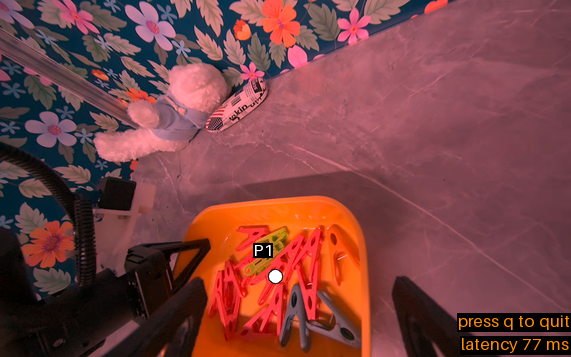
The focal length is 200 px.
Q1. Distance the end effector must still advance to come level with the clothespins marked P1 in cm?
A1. About 10.1cm along the axis.

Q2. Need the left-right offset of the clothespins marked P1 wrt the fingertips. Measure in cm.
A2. 2.2cm to the left or so.

